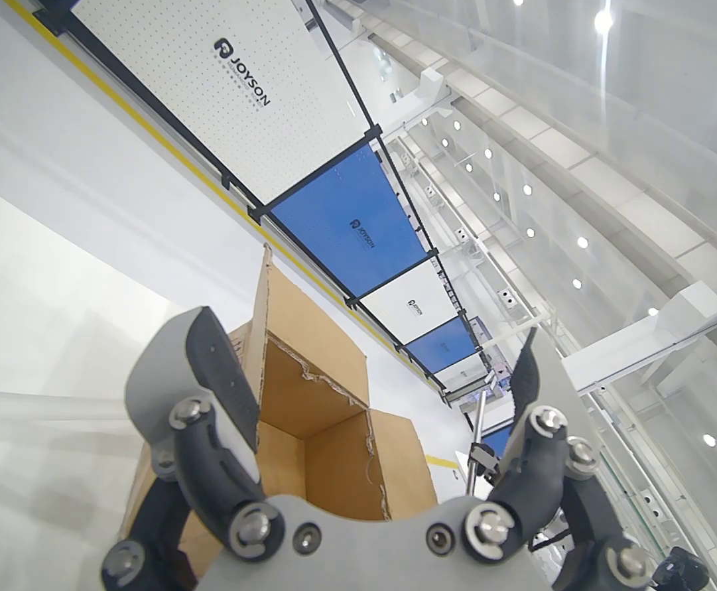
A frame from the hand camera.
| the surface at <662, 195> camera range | 20.1 feet |
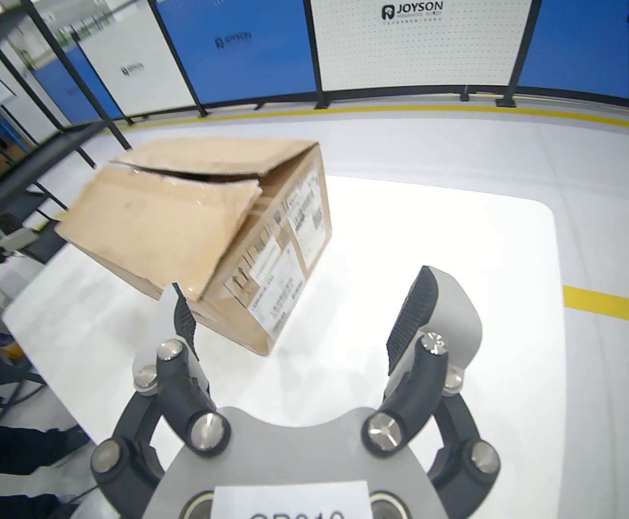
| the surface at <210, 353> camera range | 1.1 feet |
